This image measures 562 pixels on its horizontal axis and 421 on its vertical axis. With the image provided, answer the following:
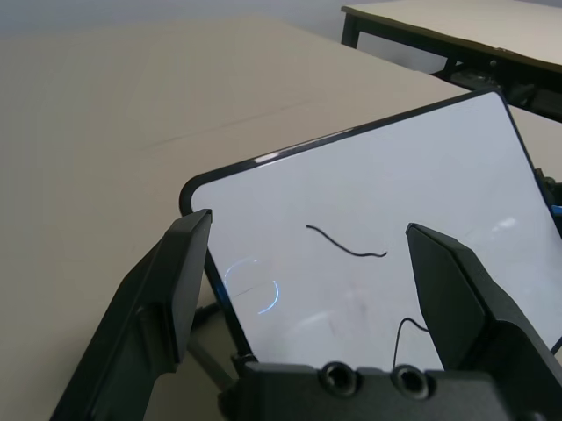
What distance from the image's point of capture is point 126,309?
0.075m

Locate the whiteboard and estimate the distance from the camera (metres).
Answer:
(439, 175), 0.212 metres

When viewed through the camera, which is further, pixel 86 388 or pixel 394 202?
pixel 394 202

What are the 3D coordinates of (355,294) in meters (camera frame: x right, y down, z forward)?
(0.036, 0.040, 0.169)

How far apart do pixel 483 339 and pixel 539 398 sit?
0.015 meters

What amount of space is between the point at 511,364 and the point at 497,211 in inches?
7.33

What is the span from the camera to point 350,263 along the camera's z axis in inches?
6.71

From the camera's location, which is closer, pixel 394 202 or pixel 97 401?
pixel 97 401

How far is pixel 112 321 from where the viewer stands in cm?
7.2

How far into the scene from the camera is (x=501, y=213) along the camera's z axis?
0.235 m

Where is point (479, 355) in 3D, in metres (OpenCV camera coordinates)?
(0.049, 0.035, 0.085)

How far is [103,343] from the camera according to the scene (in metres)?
0.068

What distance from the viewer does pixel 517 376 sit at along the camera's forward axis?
7.5cm

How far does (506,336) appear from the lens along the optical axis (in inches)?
3.08

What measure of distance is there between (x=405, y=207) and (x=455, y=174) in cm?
5.3

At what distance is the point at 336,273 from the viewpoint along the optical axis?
165 millimetres

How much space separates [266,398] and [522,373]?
57mm
